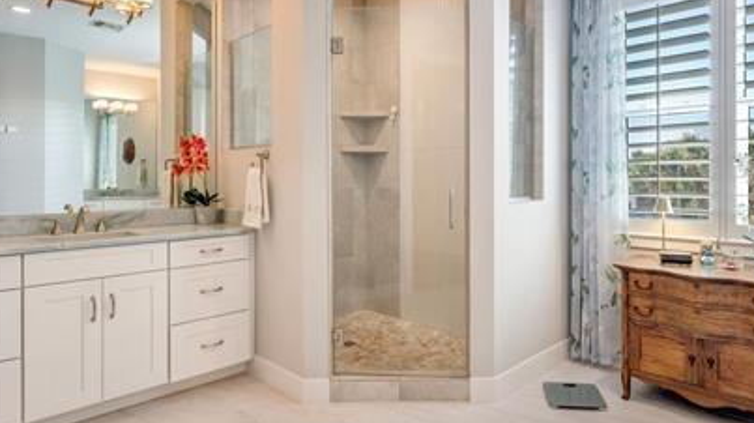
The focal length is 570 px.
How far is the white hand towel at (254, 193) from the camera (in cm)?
322.7
